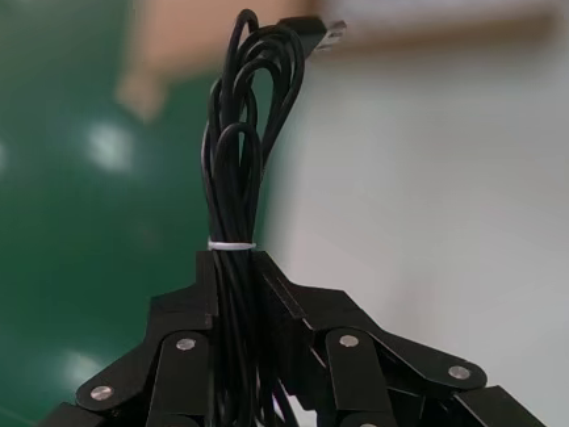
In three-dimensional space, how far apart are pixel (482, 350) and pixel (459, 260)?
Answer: approximately 68 millimetres
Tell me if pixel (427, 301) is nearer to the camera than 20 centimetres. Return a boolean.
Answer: false
